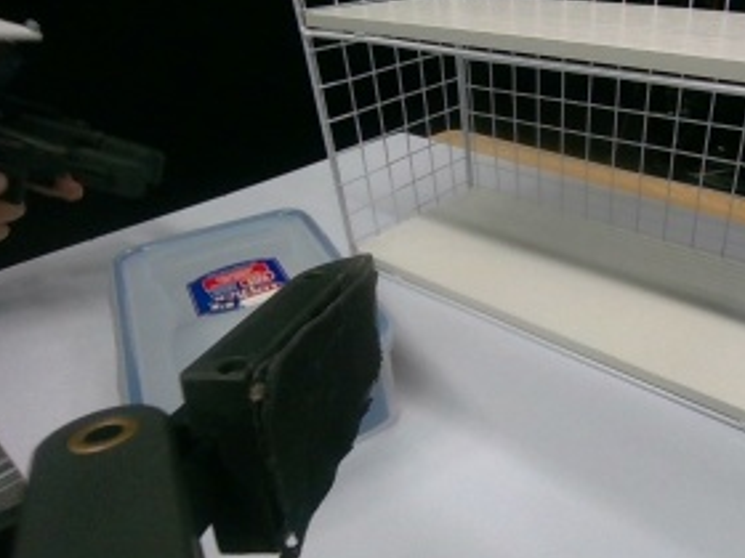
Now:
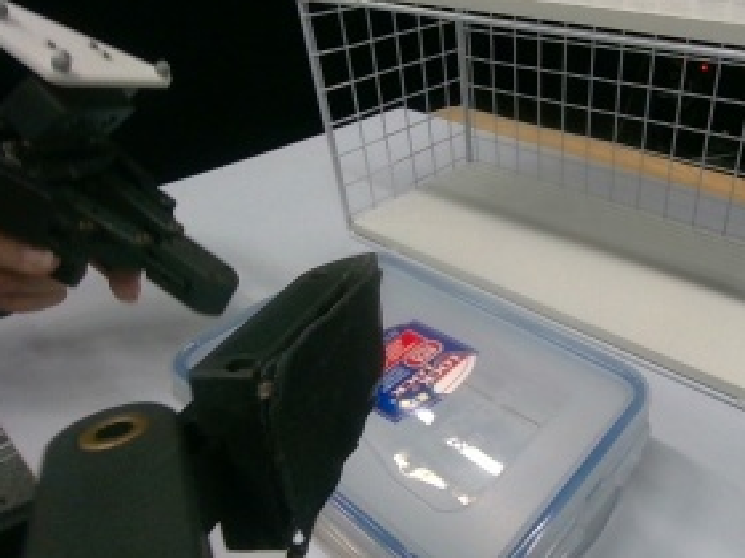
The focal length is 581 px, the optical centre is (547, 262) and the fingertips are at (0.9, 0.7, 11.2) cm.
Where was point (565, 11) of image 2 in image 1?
[563, 48]
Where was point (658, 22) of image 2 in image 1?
[652, 58]
